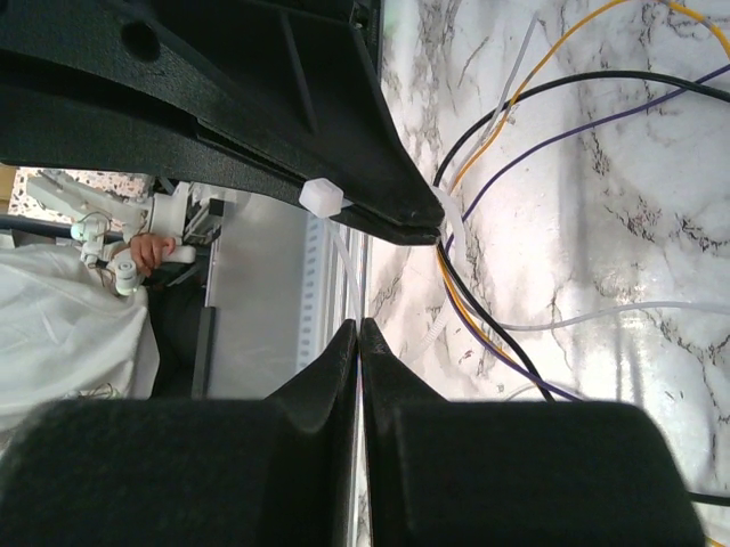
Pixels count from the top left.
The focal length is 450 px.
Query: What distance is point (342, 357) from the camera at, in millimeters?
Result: 107 mm.
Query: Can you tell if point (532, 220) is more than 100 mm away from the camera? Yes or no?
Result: Yes.
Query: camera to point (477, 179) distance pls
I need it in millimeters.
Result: It's roughly 245 mm from the lens.
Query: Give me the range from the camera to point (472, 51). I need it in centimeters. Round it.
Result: About 26 cm from the camera.
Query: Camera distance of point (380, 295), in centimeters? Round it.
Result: 31 cm from the camera.
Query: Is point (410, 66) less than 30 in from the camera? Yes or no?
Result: Yes.
